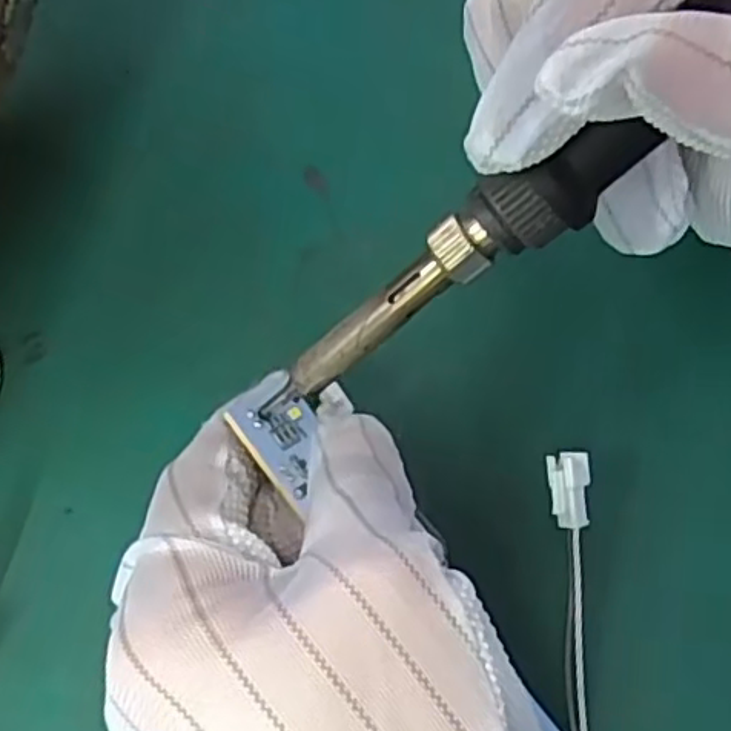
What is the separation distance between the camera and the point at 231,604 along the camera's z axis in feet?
0.528

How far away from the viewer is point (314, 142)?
0.279 metres

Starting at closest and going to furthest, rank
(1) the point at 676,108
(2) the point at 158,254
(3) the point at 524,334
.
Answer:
(1) the point at 676,108, (3) the point at 524,334, (2) the point at 158,254

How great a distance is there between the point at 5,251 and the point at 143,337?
0.050m

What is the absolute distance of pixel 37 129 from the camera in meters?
0.284

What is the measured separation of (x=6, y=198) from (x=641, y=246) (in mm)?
189

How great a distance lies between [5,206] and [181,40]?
7.6 centimetres

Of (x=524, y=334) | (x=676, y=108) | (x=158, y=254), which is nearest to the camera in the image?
(x=676, y=108)

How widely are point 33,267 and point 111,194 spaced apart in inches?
1.24

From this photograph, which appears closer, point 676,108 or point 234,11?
point 676,108

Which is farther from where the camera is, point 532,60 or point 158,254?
point 158,254

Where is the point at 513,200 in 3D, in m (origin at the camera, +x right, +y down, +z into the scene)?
(0.028, -0.031, 0.166)

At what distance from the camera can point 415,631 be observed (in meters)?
0.151

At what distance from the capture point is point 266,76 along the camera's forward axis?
28.6cm

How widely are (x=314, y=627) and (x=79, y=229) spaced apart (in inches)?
6.56

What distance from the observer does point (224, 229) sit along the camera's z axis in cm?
27.2

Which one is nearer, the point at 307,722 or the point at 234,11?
the point at 307,722

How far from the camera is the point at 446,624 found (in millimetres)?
153

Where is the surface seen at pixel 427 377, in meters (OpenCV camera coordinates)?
(0.018, 0.003, 0.242)

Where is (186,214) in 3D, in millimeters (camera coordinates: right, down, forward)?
(-53, -45, 274)

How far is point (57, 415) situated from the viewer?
254mm

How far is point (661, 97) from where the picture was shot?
0.142 metres
